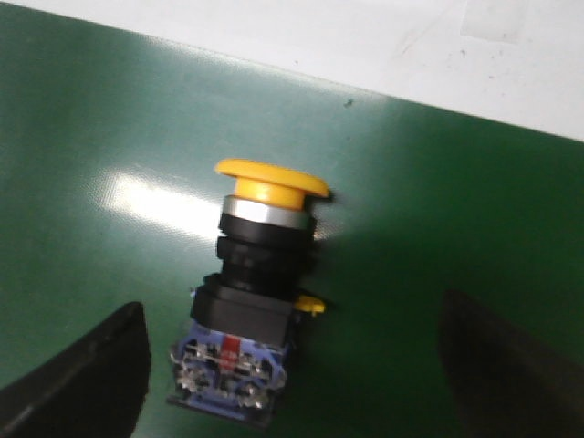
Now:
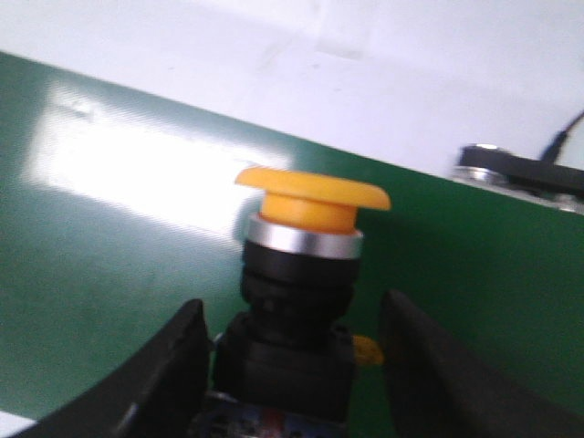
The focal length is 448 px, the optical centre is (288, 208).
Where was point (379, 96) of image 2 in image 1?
[539, 83]
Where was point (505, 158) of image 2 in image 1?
out of view
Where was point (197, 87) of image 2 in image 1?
[327, 77]
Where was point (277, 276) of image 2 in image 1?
moved
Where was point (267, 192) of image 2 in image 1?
moved
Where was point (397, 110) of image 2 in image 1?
[562, 99]
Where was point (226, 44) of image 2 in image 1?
[359, 30]
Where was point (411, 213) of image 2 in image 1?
out of view
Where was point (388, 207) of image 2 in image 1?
moved
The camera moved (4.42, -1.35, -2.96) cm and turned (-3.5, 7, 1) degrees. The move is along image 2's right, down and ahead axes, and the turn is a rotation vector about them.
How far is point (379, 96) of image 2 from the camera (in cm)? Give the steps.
Same point in image 1: (539, 83)
Lens distortion: small
Without the rotation = (539, 83) rotated by (3.5, -7, -1) degrees = (473, 57)
Disparity in x = 473 - 379 = 94 px
Pixels from centre = 473 - 288 = 185 px
Depth = (focal length * move right - pixels from centre * move ahead) / disparity = (448 * 4.42 - 185 * (-2.96)) / 94 = (1980.16 - (-547.6)) / 94 = 2527.76 / 94 = 26.9 cm
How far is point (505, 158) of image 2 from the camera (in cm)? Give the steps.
Same point in image 1: out of view, so can't triangulate
Depth ~ 22.8 cm
